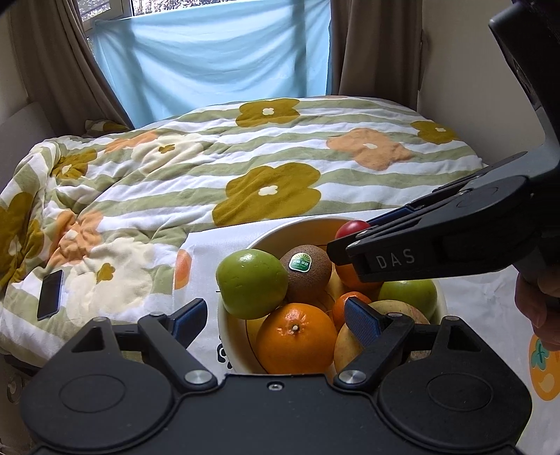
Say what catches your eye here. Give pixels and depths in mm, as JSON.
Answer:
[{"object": "green apple", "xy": [252, 284], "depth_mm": 180}, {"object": "orange", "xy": [296, 337], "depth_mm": 166}]

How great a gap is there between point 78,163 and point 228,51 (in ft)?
3.101

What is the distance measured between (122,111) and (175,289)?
144.4 cm

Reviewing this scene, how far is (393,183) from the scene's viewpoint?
667 mm

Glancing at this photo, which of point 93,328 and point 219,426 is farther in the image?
point 93,328

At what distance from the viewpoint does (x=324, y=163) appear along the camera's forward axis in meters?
0.720

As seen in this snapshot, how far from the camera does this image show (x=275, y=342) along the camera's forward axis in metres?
0.168

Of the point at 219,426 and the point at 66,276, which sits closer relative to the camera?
the point at 219,426

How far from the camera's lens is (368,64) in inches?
43.37

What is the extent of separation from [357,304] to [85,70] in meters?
1.582

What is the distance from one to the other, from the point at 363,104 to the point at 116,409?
126.1 cm

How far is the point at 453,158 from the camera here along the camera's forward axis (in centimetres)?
73.1

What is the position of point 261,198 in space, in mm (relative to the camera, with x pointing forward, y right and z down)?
(630, -32, -108)

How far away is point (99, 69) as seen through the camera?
920 millimetres

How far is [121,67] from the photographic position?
100.6cm

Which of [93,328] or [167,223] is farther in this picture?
[167,223]

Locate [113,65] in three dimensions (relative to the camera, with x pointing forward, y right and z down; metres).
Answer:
(0.980, -0.893, -0.984)

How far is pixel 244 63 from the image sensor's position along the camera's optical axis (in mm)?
1173
